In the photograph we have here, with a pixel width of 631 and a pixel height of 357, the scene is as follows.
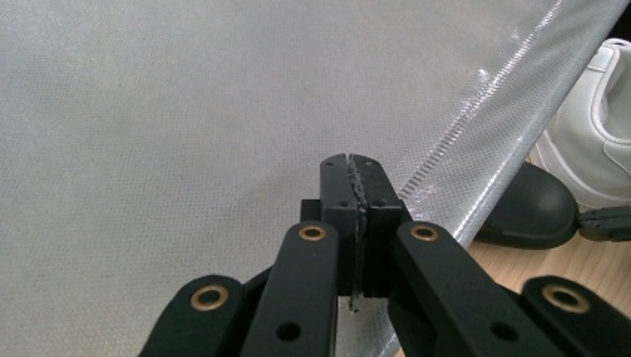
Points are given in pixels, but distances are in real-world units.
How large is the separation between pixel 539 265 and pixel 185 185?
0.314 metres

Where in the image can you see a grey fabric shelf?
(186, 112)

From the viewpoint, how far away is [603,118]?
0.951 ft

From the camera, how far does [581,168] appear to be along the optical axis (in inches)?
11.36

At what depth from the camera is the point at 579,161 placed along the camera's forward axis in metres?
0.287

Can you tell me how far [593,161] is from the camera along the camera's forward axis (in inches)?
10.89

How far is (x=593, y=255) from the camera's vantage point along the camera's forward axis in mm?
304

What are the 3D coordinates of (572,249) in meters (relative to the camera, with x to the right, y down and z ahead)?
(0.245, 0.067, 0.306)

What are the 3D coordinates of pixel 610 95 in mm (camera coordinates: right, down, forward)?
(303, -85, 329)

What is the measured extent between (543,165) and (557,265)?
97 mm

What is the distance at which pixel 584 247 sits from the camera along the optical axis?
307mm

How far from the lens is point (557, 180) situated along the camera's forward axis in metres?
0.306

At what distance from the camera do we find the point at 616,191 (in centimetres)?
27.8
